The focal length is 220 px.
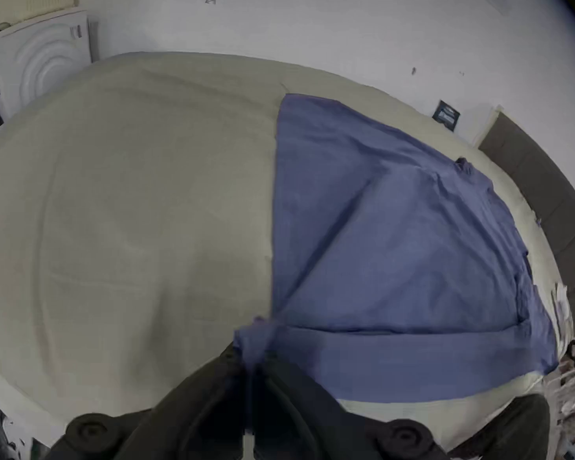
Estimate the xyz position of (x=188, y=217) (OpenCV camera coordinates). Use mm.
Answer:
(-77, -11, 164)

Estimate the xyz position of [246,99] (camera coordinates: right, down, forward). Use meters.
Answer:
(-0.061, -0.222, 0.334)

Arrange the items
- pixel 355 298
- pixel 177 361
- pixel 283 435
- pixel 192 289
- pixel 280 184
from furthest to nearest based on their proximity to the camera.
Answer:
1. pixel 280 184
2. pixel 355 298
3. pixel 192 289
4. pixel 177 361
5. pixel 283 435

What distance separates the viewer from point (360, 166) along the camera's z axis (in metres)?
0.27

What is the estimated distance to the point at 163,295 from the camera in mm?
123

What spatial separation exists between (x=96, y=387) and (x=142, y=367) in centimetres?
3.5

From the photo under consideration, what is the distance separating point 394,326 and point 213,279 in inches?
5.48

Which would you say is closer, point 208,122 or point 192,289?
point 192,289

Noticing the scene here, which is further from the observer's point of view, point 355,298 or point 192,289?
point 355,298

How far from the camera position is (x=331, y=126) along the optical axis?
31.6cm

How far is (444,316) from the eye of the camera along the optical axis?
0.525 feet

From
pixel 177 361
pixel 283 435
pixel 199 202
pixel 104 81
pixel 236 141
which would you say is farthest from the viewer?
pixel 104 81

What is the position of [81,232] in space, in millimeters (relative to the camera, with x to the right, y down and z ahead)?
(-166, -2, 128)

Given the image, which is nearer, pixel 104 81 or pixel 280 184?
pixel 280 184

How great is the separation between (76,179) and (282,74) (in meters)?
0.59

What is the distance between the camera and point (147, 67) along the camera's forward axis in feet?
1.45

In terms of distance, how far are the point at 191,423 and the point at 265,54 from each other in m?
1.15

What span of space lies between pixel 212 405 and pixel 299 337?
7.7 cm

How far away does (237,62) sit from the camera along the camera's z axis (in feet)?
1.92

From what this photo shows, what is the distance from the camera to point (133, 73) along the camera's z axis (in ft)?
1.31

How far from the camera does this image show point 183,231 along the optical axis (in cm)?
15.5

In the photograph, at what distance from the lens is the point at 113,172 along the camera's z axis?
17.5 centimetres

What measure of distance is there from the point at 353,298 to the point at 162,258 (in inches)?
5.52
